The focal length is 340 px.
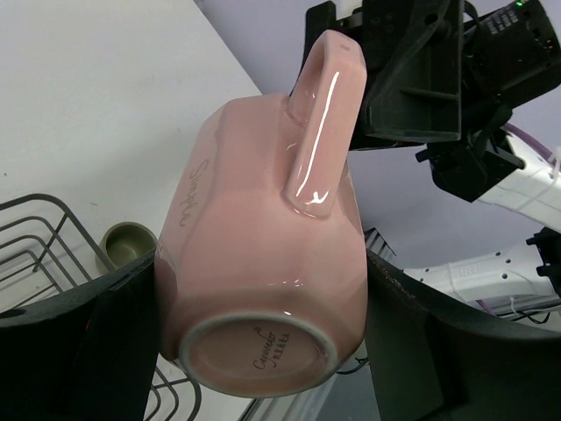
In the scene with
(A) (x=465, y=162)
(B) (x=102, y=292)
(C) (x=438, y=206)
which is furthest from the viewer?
(C) (x=438, y=206)

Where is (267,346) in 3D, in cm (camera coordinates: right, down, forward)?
(-0.3, 4.0, 10.3)

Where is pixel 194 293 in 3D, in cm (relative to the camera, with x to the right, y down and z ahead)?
(-2.3, 2.1, 9.1)

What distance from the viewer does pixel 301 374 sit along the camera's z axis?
11.3cm

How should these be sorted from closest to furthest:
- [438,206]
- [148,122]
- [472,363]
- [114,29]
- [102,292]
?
[472,363], [102,292], [148,122], [114,29], [438,206]

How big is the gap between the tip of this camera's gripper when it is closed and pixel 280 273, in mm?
58

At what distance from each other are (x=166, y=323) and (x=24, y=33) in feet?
1.931

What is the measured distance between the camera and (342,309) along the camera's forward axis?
0.099 metres

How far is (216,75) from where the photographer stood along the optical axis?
0.733 meters

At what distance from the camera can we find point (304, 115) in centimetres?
11.8

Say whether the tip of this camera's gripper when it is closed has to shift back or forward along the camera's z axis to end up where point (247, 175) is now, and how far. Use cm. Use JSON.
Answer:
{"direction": "back", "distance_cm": 4.2}

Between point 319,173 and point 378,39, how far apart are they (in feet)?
0.531

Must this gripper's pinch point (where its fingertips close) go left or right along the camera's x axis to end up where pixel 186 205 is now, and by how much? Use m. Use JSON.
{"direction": "left", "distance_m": 0.025}

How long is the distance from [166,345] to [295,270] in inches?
1.85

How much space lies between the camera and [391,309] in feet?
0.344

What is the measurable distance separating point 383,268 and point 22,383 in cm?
10.0

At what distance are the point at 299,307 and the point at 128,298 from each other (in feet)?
0.171

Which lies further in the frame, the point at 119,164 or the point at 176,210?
the point at 119,164

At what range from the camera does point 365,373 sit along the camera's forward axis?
0.636 metres

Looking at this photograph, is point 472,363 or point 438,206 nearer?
point 472,363

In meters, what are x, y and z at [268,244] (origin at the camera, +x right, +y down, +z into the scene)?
(-0.003, 0.009, 0.095)

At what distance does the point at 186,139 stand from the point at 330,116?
21.15 inches

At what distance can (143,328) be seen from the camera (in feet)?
0.376

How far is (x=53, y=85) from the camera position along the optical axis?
1.584 feet

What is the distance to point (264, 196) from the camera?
0.332 feet

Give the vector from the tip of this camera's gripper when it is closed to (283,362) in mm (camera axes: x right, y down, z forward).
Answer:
(7, 30, -40)
